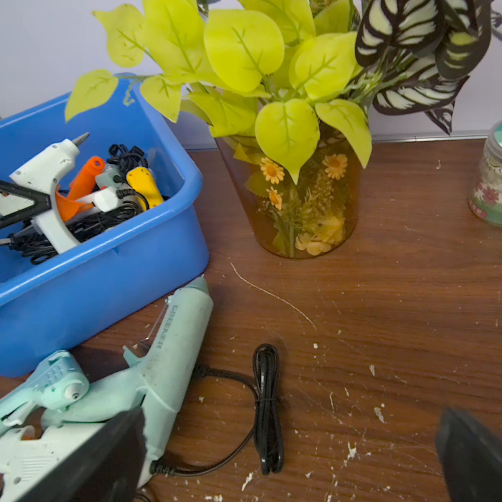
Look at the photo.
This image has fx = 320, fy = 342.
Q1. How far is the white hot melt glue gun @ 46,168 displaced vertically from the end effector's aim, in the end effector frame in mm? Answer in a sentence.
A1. Jog 8 mm up.

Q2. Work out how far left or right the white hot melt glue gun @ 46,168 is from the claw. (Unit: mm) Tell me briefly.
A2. Just about 262 mm left.

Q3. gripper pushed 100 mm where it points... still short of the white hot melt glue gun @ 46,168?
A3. Yes.

